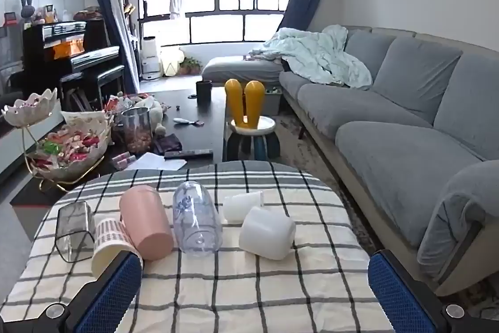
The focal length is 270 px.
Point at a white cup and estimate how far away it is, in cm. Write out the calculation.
Pixel: (266, 230)
Edge pixels: (242, 225), (292, 241)
Apparent span = √((292 − 242)² + (241 − 225)²) = 52 px
True span ≈ 7.1 cm
Depth = focal length × true span ÷ apparent span = 270 × 7.1 ÷ 52 = 36.9 cm
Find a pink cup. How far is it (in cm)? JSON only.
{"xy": [145, 220], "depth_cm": 36.5}
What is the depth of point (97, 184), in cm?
53.8
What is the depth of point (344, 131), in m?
1.115
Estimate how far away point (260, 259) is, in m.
0.384
